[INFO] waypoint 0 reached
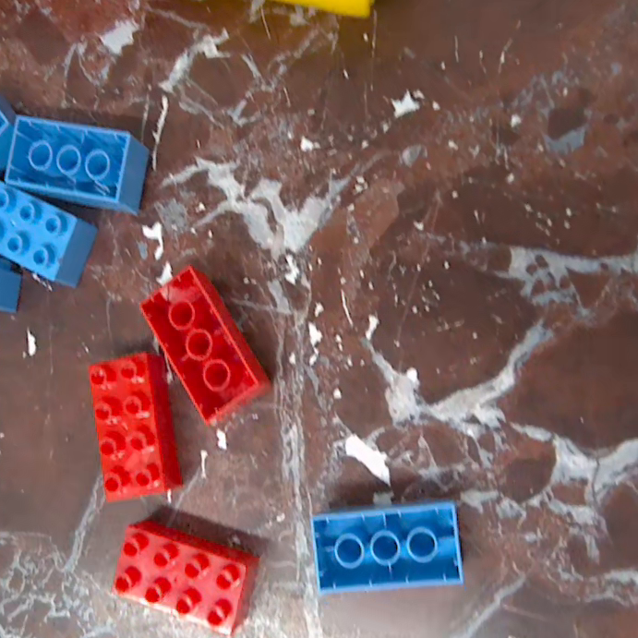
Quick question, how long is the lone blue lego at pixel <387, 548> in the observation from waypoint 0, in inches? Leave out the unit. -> 2.6
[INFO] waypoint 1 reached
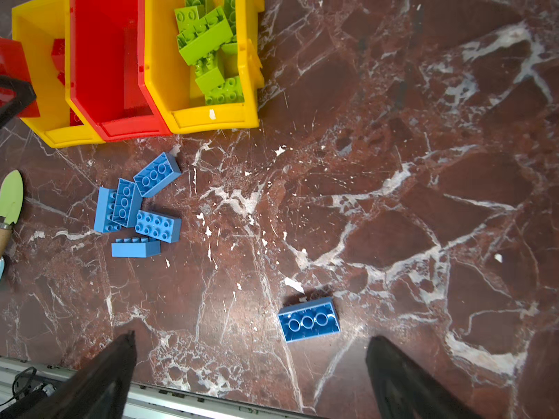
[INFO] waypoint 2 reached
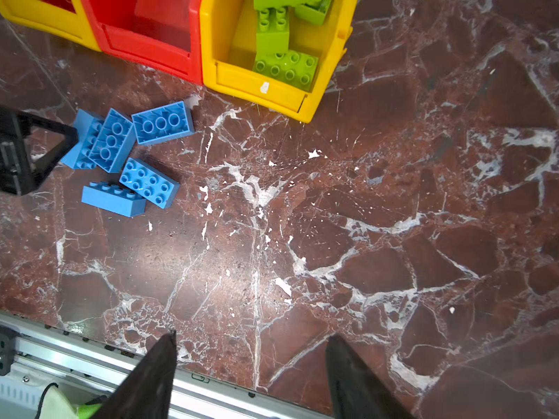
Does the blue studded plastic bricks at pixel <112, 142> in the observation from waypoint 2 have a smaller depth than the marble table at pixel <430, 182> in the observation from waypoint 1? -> nope
